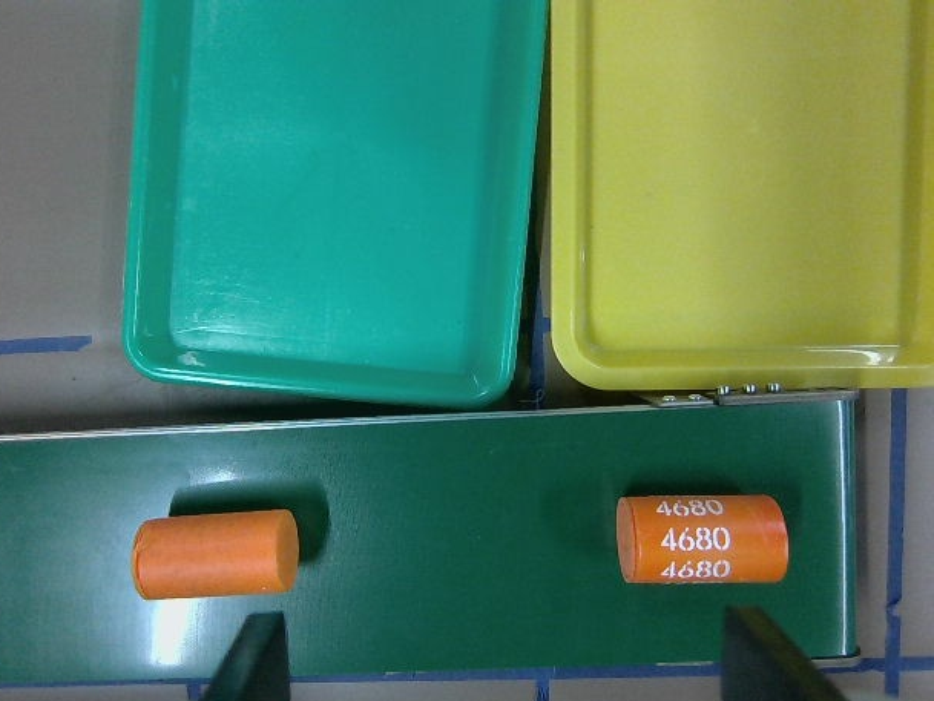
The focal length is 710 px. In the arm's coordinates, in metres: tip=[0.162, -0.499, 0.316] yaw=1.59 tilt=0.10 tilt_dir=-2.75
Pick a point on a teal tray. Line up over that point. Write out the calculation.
Teal tray: at (332, 183)
Going straight down, the gripper lands at: (486, 462)
Error right in the image ≈ -0.096 m
Error up in the image ≈ 0.178 m
Image right, in the arm's axes = (cos(yaw), sin(yaw)) = (cos(1.59), sin(1.59)) = (-0.019, 1.000)
Image up, in the arm's axes = (-sin(yaw), cos(yaw)) = (-1.000, -0.019)
Move = error right × image right + error up × image up = -0.096 × (-0.019, 1.000) + 0.178 × (-1.000, -0.019) = (-0.176, -0.099) m
Goal = tip + move = (0.162, -0.499) + (-0.176, -0.099) = (-0.014, -0.598) m
Distance to move = √((-0.176)² + (-0.099)²) = 0.202 m
Lined up before moving (within 0.02 m)? 0.202 ≥ 0.02, so no
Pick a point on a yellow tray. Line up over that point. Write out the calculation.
Yellow tray: at (744, 144)
Going straight down, the gripper lands at: (486, 462)
Error right in the image ≈ 0.171 m
Error up in the image ≈ 0.192 m
Image right, in the arm's axes = (cos(yaw), sin(yaw)) = (cos(1.59), sin(1.59)) = (-0.019, 1.000)
Image up, in the arm's axes = (-sin(yaw), cos(yaw)) = (-1.000, -0.019)
Move = error right × image right + error up × image up = 0.171 × (-0.019, 1.000) + 0.192 × (-1.000, -0.019) = (-0.195, 0.167) m
Goal = tip + move = (0.162, -0.499) + (-0.195, 0.167) = (-0.033, -0.332) m
Distance to move = √((-0.195)² + 0.167²) = 0.257 m
Lined up before moving (within 0.02 m)? 0.257 ≥ 0.02, so no
